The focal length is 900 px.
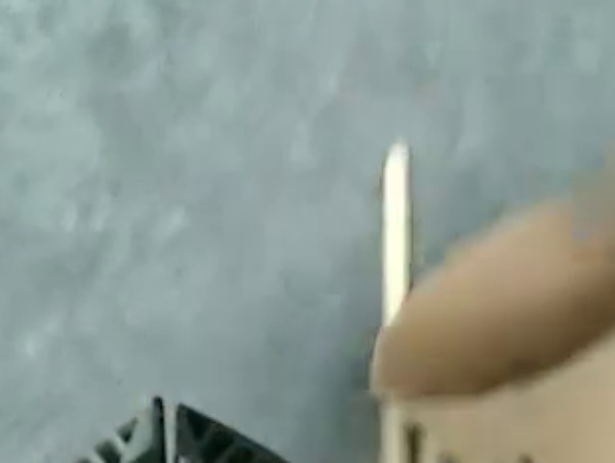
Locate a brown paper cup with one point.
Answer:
(590,426)

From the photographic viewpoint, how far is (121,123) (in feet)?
0.70

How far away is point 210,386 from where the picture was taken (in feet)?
0.70

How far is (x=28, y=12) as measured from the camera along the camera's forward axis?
21.1 cm

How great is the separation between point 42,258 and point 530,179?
127 millimetres

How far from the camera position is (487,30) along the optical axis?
9.44 inches

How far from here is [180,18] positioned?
8.68 inches

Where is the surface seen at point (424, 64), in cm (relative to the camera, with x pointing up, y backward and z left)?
(4.2, -23.5, -2.9)

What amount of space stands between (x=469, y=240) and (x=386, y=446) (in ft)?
0.19

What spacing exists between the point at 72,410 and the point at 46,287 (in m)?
0.03

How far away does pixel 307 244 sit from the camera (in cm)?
22.3

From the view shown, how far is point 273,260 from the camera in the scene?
0.22 metres

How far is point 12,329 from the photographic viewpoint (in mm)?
204

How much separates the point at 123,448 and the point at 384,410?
0.405ft

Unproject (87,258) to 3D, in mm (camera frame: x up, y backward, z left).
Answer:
(-6, -210, 52)
